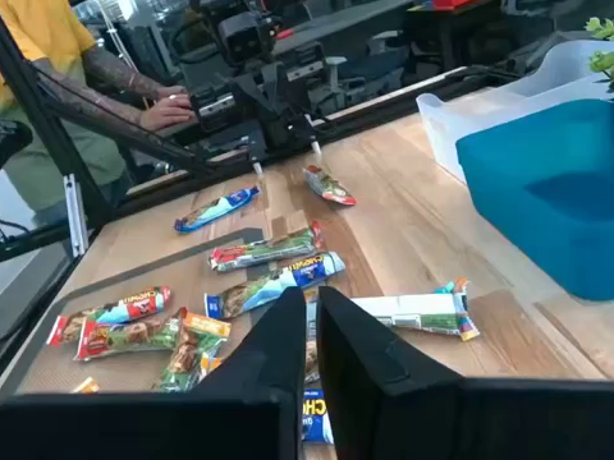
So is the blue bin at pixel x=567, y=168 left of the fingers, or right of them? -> Right!
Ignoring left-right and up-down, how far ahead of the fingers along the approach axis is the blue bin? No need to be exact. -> 12 inches from the fingertips.
